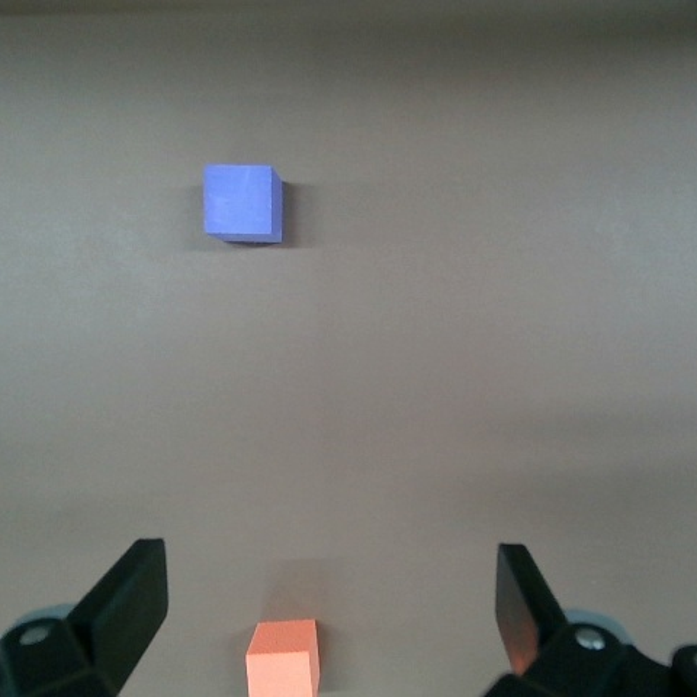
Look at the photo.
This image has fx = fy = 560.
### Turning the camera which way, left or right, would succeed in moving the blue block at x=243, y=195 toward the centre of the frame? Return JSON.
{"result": "left"}

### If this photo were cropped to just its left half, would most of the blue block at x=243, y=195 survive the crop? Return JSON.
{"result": "yes"}

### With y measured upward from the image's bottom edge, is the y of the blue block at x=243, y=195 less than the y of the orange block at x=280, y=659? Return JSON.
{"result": "no"}

